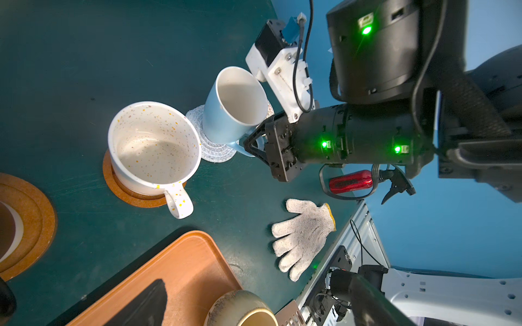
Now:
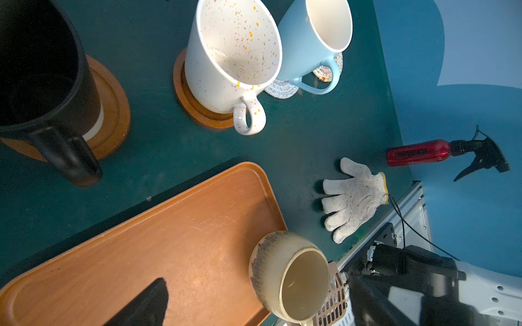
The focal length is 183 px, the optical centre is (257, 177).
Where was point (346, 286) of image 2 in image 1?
[309, 321]
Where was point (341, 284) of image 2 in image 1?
[302, 322]
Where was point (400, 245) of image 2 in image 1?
[355, 264]
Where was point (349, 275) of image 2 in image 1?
[311, 309]
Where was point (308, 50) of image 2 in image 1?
[230, 127]
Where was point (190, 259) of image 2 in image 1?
out of view
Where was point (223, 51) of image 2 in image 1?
[153, 137]
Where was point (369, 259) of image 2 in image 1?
[328, 287]
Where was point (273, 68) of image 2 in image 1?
[195, 158]
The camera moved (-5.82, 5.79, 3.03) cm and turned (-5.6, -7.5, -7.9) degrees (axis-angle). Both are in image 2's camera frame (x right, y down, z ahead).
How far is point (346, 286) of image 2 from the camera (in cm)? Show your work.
In image 1: (309, 321)
Lens distortion: small, but non-square pixels can throw off triangulation
Estimated depth ≈ 40.0 cm
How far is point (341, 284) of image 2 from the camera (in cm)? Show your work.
In image 1: (302, 322)
Lens distortion: small, but non-square pixels can throw off triangulation
Estimated depth ≈ 36.7 cm
